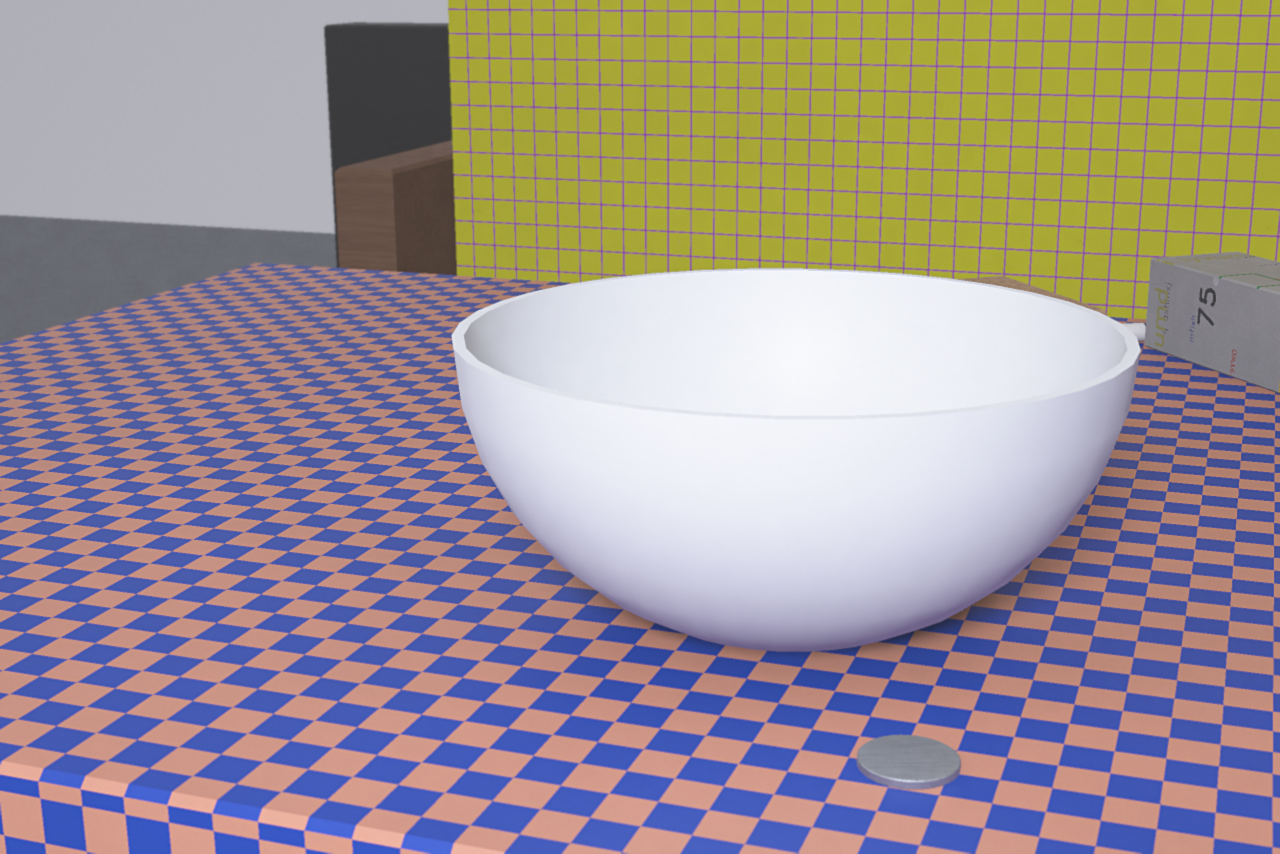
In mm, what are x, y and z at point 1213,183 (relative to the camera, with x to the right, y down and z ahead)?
(341, -145, 1021)

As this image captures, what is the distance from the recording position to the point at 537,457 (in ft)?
1.264

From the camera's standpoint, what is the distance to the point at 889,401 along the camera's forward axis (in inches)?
19.93

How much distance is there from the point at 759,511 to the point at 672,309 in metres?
0.158

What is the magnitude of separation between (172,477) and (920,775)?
0.300 meters

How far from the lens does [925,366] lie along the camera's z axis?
50.3 cm

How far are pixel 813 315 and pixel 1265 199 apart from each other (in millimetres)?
598

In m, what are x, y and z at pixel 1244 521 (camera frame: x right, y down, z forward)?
(0.180, 0.028, 0.511)

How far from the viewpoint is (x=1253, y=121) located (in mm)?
1004

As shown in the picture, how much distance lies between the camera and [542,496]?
392mm

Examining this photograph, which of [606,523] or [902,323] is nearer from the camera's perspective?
[606,523]

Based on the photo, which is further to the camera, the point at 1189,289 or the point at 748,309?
the point at 1189,289

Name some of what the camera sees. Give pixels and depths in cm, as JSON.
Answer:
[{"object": "bowl", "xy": [794, 487], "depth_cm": 35.9}]

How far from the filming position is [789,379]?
51.6 centimetres

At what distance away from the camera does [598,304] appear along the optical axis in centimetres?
49.9

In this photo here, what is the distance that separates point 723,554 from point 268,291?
53.7 cm

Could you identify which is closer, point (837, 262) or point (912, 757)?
point (912, 757)

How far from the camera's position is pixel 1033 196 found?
1058mm
